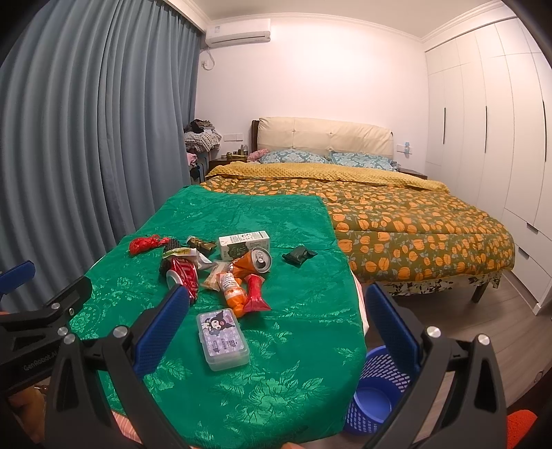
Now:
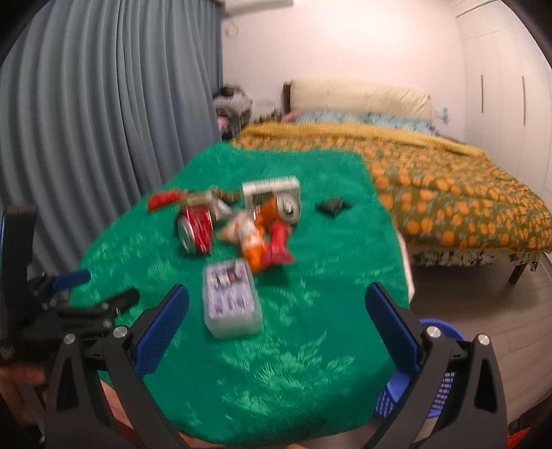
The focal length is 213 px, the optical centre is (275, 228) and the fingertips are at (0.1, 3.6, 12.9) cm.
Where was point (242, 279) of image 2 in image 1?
[230, 325]
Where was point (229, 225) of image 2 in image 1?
[211, 275]
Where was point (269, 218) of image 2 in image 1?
[245, 268]
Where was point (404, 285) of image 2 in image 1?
[358, 322]
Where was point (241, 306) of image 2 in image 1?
[232, 346]
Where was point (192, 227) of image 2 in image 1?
[180, 277]
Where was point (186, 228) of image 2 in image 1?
[175, 278]
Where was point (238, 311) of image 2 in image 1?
[231, 349]
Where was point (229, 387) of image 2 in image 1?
[230, 407]
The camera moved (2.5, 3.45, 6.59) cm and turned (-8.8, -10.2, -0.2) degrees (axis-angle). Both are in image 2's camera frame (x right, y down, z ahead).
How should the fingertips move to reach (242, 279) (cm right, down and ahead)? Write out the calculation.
Same point in image 1: (230, 325)
Lens distortion: too large to triangulate
Depth ≈ 23.8 cm
Right of the camera ≈ -3.8 cm
Down from the camera ≈ 5.8 cm
Offset = (right, down, depth) - fingertips = (-3.8, 5.8, 23.8) - (0.1, 3.6, 12.9) = (-3.9, 2.2, 10.9) cm
Between the fingers? no
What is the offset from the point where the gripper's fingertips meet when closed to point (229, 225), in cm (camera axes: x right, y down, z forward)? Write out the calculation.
Same point in image 1: (211, 275)
Lens distortion: too large to triangulate
Depth ≈ 36.2 cm
Right of the camera = (x - centre x) · depth / focal length = (229 - 275) · 36.2 / 213 = -7.8 cm
Down from the camera = (y - centre y) · depth / focal length = (225 - 228) · 36.2 / 213 = -0.5 cm
Offset = (right, down, depth) - fingertips = (-7.8, -0.5, 36.2) - (0.1, 3.6, 12.9) = (-7.9, -4.1, 23.3) cm
Between the fingers? no
